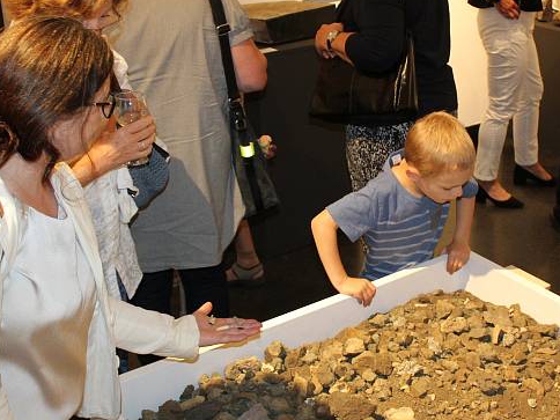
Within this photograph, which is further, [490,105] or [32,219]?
[490,105]

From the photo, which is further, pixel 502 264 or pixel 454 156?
pixel 502 264

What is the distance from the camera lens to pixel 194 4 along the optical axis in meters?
2.39

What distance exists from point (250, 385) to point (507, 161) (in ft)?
11.8

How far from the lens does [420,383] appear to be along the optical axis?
2.19 meters

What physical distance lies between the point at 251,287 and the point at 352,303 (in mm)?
1598

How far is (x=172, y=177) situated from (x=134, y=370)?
24.2 inches

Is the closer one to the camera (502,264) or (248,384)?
(248,384)

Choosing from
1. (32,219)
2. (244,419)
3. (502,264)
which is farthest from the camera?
(502,264)

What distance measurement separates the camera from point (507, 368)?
7.42ft

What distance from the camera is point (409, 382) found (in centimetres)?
223

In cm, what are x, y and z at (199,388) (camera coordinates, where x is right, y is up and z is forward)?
(-19, -43, 220)

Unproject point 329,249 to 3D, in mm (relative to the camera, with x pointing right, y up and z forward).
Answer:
(137, -109, 2456)

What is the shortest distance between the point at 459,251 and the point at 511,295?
196 mm

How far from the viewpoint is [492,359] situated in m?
2.30

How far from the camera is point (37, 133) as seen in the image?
4.60 feet

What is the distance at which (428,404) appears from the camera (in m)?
2.15

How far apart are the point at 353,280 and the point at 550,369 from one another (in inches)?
22.3

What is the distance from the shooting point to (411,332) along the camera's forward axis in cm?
240

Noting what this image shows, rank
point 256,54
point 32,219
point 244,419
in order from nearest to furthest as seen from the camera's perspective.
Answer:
point 32,219
point 244,419
point 256,54

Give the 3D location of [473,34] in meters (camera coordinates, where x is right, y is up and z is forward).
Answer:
(1.20, 1.09, 5.38)

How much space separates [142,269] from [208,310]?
1.87ft

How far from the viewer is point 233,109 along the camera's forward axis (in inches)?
102
